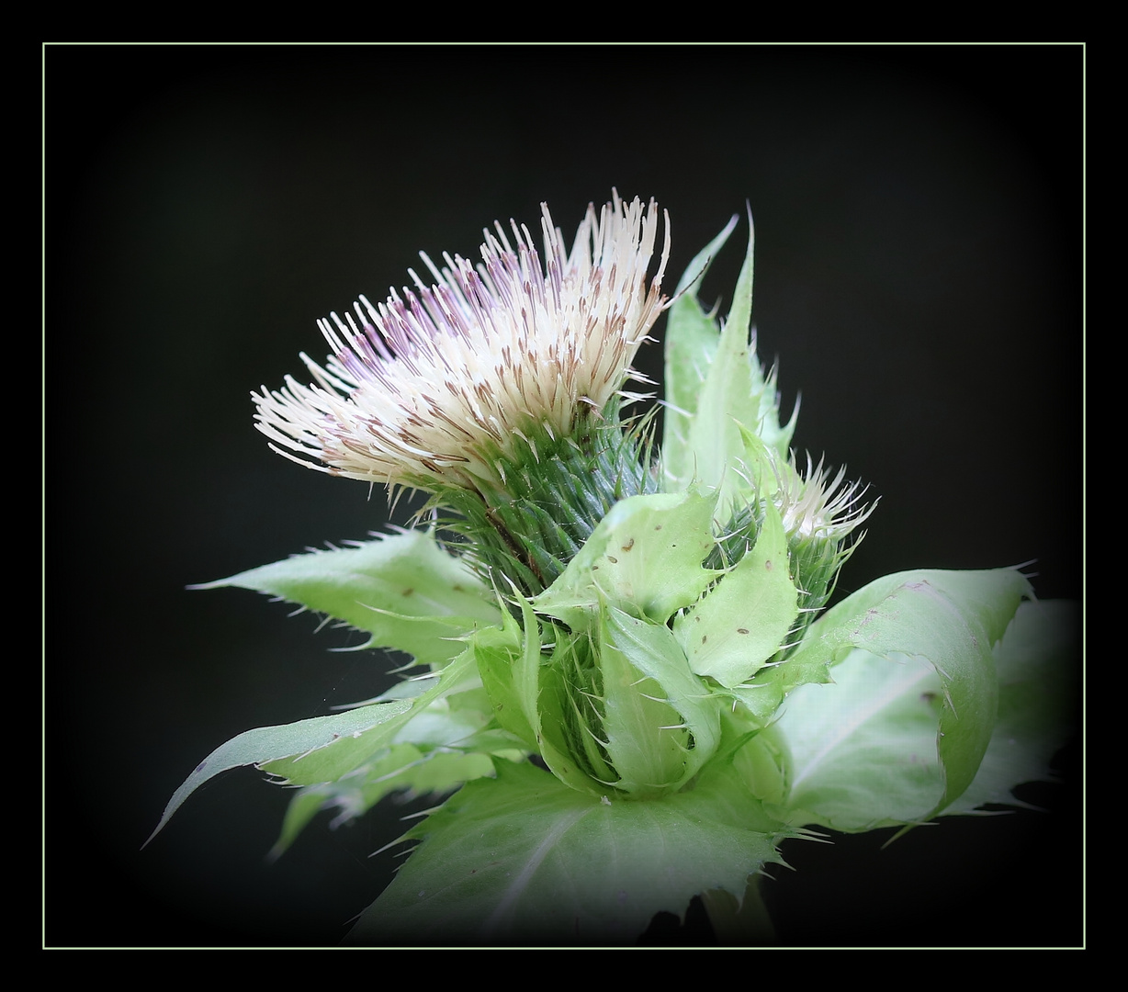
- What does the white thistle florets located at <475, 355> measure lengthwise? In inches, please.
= 1.2
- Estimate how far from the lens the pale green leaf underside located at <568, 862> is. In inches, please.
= 3.2
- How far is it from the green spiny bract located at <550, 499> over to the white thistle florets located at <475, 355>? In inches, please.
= 0.4
